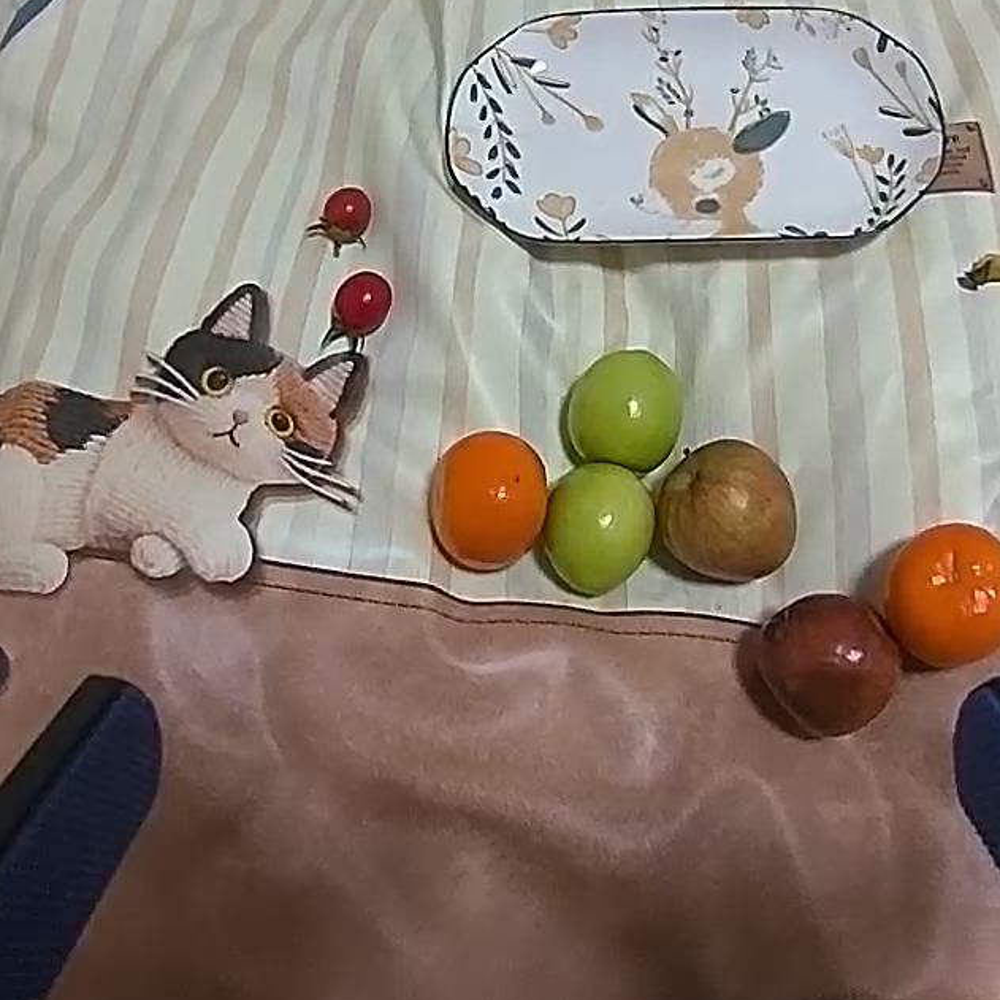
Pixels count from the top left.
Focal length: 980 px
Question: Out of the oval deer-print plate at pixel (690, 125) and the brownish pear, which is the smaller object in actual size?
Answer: the brownish pear

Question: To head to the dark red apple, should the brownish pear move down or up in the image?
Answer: down

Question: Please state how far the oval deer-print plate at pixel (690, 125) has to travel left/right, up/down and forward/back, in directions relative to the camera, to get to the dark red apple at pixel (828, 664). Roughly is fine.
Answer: right by 0.03m, down by 0.23m and back by 0.13m

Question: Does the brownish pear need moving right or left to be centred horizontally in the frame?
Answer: left

